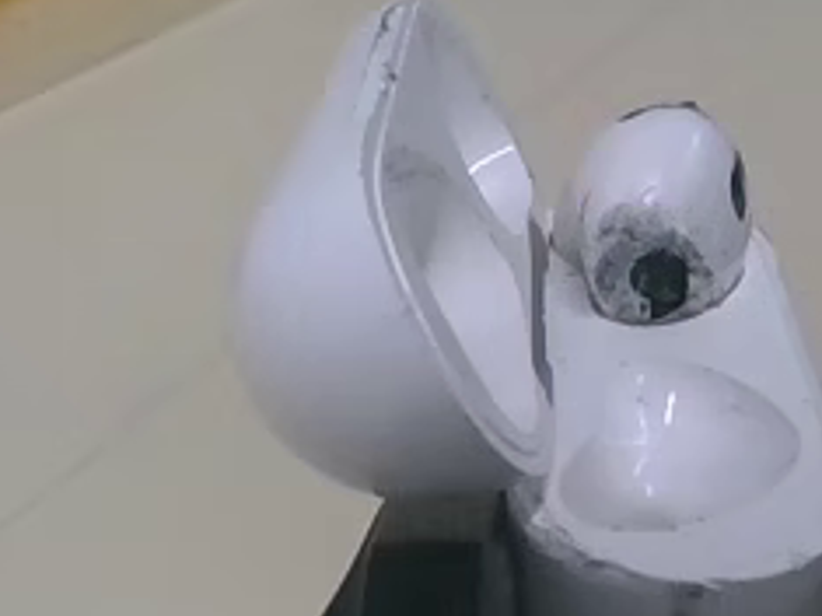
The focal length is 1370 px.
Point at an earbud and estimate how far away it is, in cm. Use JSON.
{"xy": [655, 218], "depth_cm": 9.0}
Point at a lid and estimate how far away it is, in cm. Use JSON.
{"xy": [390, 271], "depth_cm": 7.3}
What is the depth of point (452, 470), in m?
0.076
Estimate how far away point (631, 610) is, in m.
0.073
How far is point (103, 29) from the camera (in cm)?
46.9
